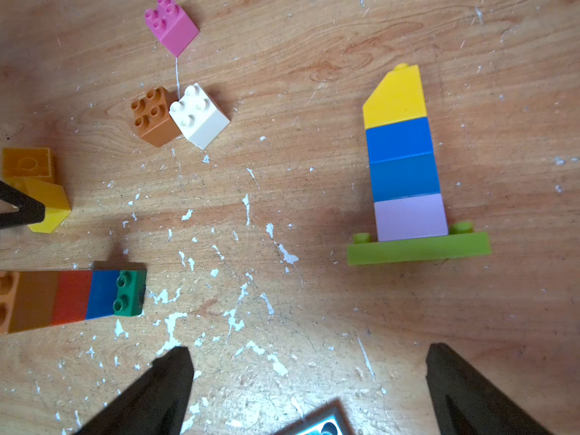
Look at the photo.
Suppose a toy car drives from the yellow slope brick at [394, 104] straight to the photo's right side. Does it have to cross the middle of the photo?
no

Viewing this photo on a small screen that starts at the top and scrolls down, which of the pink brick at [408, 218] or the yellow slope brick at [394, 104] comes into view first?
the yellow slope brick

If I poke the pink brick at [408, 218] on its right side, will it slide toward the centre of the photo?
yes

